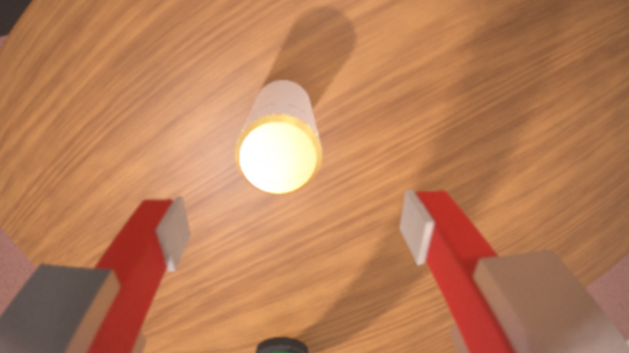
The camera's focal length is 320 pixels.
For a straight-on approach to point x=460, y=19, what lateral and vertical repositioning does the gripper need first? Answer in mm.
168 right and 89 up

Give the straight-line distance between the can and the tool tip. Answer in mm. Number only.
87

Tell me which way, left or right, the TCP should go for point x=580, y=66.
right

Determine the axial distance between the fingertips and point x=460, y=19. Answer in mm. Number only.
218

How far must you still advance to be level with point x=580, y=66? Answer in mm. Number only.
217

